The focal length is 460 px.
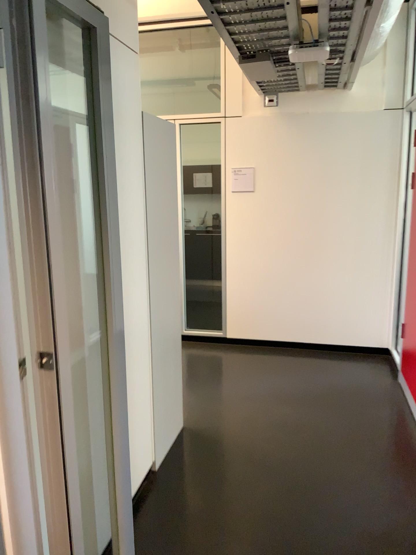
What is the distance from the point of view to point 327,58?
2.72m

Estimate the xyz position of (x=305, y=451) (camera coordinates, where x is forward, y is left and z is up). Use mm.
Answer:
(2691, -575, -1048)

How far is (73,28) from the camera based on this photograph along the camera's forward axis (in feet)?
5.17

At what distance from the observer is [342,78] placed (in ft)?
10.9

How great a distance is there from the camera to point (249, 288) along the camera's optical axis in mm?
4445

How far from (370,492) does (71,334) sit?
68.1 inches

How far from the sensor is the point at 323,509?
2207mm

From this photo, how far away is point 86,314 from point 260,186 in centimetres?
283

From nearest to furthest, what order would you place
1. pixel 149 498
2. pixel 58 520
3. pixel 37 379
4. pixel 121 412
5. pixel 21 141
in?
1. pixel 21 141
2. pixel 37 379
3. pixel 58 520
4. pixel 121 412
5. pixel 149 498

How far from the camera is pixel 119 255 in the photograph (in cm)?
170

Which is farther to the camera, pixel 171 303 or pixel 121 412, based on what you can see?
pixel 171 303

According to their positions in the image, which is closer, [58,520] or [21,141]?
[21,141]

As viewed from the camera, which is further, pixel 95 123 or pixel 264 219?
pixel 264 219

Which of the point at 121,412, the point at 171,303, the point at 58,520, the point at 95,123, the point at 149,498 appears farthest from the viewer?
the point at 171,303

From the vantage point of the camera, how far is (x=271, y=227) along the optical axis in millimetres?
4293

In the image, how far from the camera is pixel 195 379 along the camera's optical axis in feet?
12.3

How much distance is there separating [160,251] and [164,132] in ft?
2.11

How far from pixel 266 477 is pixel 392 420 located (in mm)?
1094

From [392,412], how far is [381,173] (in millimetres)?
1999

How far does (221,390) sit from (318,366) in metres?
1.01

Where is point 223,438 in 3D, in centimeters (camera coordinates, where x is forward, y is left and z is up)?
(284, -10, -103)

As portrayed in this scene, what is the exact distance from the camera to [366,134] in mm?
3961

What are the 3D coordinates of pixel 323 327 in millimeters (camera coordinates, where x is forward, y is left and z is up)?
(4355, -1094, -529)
